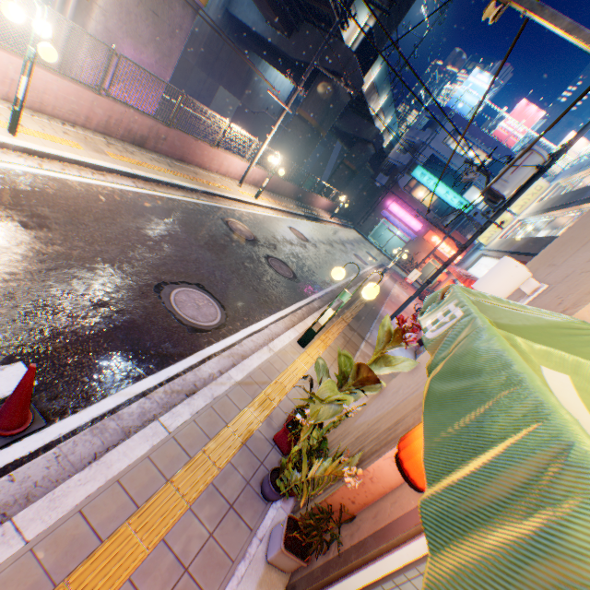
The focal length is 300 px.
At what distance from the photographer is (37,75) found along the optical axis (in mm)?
6859

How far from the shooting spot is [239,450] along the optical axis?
3807mm

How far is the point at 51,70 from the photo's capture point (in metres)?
6.94

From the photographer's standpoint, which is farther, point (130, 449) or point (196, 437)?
point (196, 437)

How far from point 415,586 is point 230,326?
4.63 meters

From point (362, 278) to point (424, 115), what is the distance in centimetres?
2862

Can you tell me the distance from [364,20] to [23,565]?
24.7 m

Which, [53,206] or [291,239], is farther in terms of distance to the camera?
[291,239]

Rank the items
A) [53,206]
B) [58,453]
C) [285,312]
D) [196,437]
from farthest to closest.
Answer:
[285,312] > [53,206] > [196,437] > [58,453]

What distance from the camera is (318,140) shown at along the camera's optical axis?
2231 centimetres

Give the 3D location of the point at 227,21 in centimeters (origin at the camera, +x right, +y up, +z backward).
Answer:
(-477, 1926, -2078)

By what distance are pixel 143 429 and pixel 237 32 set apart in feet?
91.4

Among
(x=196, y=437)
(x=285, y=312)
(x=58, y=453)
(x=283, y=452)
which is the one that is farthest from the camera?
(x=285, y=312)

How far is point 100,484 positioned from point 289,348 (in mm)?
4115

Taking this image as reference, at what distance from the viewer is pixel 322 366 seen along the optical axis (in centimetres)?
453

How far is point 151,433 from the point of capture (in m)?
3.29

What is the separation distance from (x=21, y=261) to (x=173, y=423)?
3.22m

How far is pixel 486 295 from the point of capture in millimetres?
2105

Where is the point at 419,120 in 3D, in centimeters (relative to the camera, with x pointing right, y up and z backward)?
(1479, 2069, -3494)

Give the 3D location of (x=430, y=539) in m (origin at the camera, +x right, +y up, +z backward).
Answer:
(0.25, -0.45, -0.55)

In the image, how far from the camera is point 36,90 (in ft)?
23.1

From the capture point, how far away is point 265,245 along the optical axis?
1125cm

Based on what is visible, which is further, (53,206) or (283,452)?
(53,206)
